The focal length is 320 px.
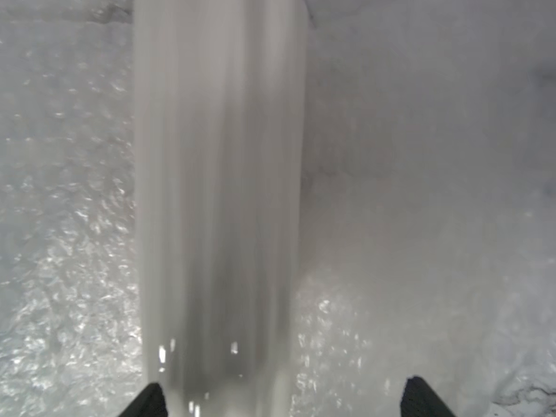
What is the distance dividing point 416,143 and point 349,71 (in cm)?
4.7

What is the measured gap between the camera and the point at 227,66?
10.2 centimetres

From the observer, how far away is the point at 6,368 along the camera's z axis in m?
0.162

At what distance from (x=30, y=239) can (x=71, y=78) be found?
0.257 feet

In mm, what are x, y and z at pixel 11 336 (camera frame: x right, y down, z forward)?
(-140, 63, 161)

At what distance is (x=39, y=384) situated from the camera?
16.3 cm

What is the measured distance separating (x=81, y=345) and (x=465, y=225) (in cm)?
20.9

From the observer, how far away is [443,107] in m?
0.161

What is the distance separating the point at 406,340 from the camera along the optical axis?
0.546 ft

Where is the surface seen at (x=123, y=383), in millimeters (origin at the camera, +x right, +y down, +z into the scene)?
(-83, 87, 164)

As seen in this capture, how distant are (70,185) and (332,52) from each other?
143 mm

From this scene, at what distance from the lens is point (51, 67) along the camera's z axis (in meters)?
0.155

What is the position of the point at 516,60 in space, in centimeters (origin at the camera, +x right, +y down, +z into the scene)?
(11.7, -6.7, 16.1)

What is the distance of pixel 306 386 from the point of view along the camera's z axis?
166mm

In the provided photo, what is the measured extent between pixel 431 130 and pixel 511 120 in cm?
4.0

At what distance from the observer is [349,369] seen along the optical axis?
0.167 m

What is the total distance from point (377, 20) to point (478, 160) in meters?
0.081

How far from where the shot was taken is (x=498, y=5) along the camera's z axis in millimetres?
160
